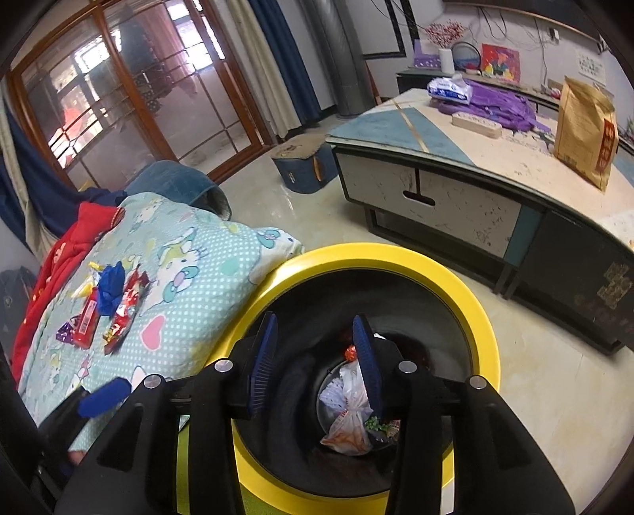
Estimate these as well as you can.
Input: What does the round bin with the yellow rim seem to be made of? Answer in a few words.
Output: Smooth plastic
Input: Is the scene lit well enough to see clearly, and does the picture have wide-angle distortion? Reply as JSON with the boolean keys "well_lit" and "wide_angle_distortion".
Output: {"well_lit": true, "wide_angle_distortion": true}
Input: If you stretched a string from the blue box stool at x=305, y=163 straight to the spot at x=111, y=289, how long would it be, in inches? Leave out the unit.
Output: 43.2
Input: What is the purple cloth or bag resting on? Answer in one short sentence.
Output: It is resting on the low table with the pale and blue-grey top.
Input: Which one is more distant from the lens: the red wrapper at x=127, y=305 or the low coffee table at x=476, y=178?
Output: low coffee table
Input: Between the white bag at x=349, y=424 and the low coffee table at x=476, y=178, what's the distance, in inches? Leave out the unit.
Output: 21.9
